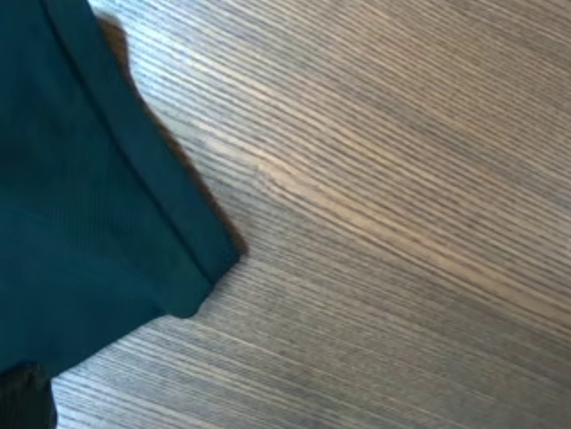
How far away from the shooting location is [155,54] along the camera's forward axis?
0.738 feet

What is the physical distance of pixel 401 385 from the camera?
0.774 ft

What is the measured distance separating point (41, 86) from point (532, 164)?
0.626 ft

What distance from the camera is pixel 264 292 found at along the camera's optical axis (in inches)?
9.14

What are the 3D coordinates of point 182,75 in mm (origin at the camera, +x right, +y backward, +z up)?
(-39, -226, 54)

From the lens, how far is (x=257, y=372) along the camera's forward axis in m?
0.235

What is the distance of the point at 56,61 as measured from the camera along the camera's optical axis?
208mm

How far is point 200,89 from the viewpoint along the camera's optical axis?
0.742 feet

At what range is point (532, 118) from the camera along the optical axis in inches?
9.02

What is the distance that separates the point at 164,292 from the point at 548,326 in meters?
0.156

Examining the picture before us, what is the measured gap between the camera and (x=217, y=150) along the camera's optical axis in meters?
0.228

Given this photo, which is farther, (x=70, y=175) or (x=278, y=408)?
(x=278, y=408)

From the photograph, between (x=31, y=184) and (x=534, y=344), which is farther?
(x=534, y=344)

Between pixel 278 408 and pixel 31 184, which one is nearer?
pixel 31 184

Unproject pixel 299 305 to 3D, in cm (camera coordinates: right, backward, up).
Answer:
(0.6, -23.3, -3.6)

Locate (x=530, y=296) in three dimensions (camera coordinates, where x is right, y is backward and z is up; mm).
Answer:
(102, -234, -34)

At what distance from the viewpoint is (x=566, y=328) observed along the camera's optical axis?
235mm

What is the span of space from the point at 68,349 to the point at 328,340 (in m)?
0.099

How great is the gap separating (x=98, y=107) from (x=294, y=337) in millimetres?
114

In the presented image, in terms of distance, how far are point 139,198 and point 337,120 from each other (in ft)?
0.265

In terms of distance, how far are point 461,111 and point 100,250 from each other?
149 mm
